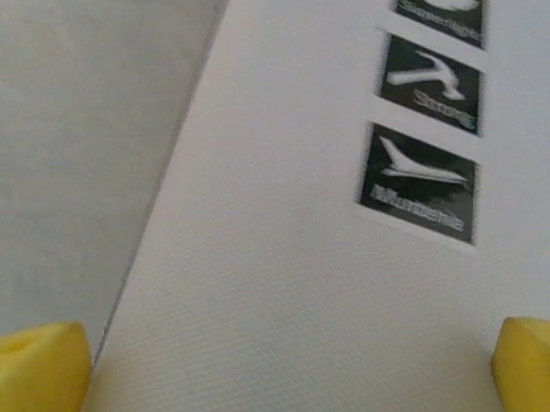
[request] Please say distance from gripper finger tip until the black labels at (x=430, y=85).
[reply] 0.078 metres
